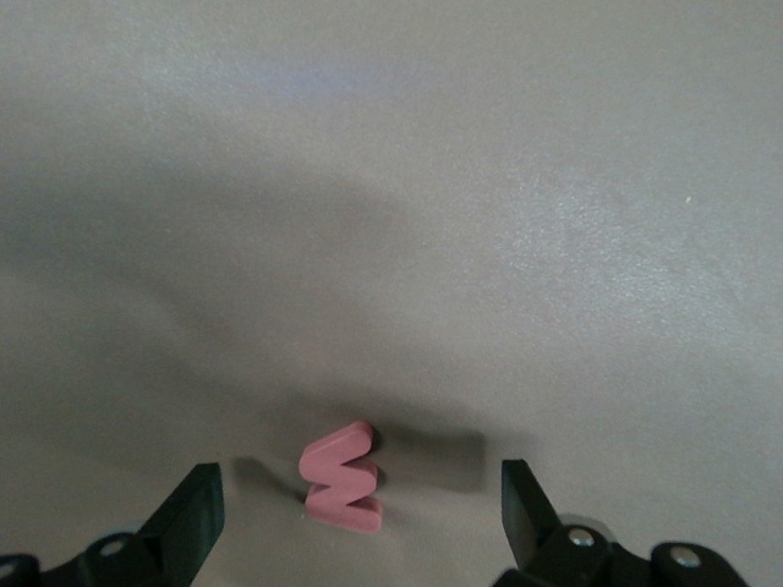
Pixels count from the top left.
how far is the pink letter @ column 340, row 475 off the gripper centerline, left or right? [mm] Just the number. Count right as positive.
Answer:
-6
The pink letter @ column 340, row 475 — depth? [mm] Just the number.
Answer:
150
